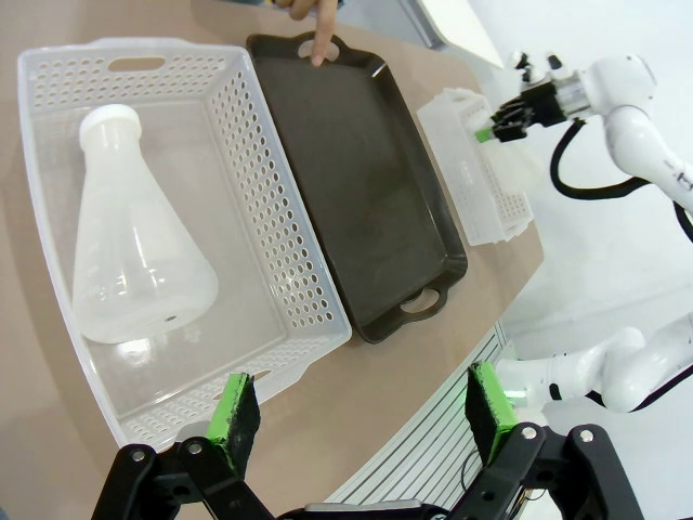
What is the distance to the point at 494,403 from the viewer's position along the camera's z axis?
105 mm

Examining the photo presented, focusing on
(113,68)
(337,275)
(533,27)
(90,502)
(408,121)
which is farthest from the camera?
(533,27)

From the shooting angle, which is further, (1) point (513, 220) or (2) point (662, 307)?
(2) point (662, 307)

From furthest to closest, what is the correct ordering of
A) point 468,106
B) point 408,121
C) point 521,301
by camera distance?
point 521,301 → point 468,106 → point 408,121

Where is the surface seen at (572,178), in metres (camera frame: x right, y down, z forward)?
(0.895, -0.348, 1.352)

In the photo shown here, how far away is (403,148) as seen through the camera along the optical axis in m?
0.597

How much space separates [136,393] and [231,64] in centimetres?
30.4

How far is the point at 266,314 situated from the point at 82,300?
18.5 centimetres

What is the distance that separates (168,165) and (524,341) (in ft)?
5.971

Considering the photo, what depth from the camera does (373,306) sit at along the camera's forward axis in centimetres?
47.2

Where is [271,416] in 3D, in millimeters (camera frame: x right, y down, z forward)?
(-71, 142, 348)

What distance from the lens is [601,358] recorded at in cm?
77.1

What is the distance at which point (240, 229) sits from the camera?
14.58 inches

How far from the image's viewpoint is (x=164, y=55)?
0.889ft

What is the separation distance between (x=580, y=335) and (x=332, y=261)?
1592 mm

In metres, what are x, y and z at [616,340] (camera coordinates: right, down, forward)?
(0.643, 0.177, 0.768)

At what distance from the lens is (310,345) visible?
347 millimetres

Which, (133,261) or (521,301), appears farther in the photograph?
(521,301)

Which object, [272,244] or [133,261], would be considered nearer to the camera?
[133,261]

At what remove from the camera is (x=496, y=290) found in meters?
0.730

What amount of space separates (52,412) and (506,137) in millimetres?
712

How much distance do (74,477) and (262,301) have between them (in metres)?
0.237

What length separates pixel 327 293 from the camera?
34.3 cm
